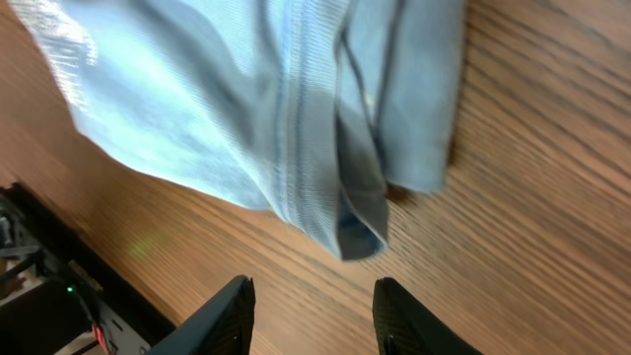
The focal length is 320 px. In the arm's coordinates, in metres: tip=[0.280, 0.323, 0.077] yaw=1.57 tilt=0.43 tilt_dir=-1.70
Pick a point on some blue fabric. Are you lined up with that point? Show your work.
Blue fabric: at (272, 102)
Spot straight below the gripper: (362, 218)
Offset right in the picture ≈ -0.036 m
Offset up in the picture ≈ 0.048 m
Picture right, in the arm's axes = (cos(yaw), sin(yaw)) = (cos(1.57), sin(1.57)) = (0.001, 1.000)
Picture up, in the arm's axes = (-sin(yaw), cos(yaw)) = (-1.000, 0.001)
Move = offset right × picture right + offset up × picture up = -0.036 × (0.001, 1.000) + 0.048 × (-1.000, 0.001) = (-0.048, -0.036) m
Target = tip + move = (0.280, 0.323) + (-0.048, -0.036) = (0.232, 0.287) m
Distance to move = √((-0.048)² + (-0.036)²) = 0.060 m
Lined up (within 0.02 m)? 0.060 ≥ 0.02, so no
